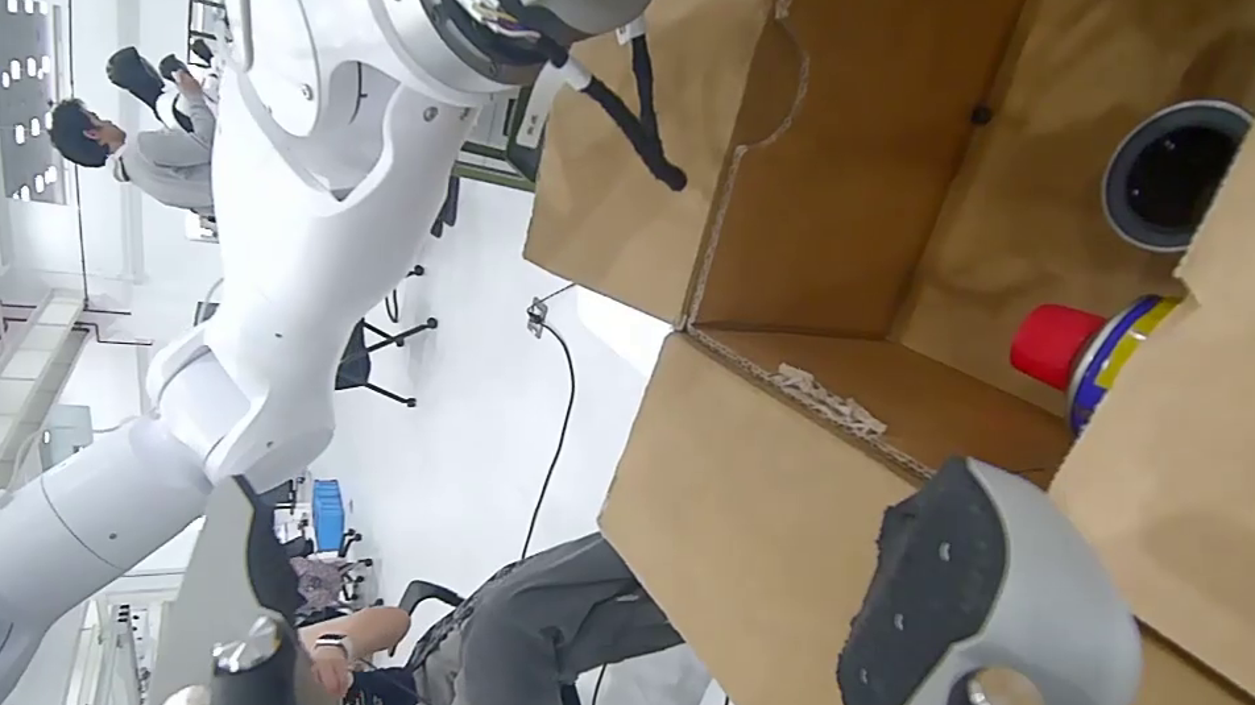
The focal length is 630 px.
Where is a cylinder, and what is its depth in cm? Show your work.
Position in the image: (1169, 177)
Opposite edges: (1129, 242), (1202, 100)
Size in the image = sqrt((1202 - 1129)**2 + (242 - 100)**2) = 160 px
Physical size ~ 4.9 cm
Depth = focal length * physical size / size in the image = 630 * 4.9 / 160 = 19.3 cm
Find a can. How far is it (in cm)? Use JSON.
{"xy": [1064, 343], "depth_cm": 25.4}
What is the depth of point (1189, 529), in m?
0.13
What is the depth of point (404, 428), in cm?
365.7
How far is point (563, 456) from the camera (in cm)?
213.9
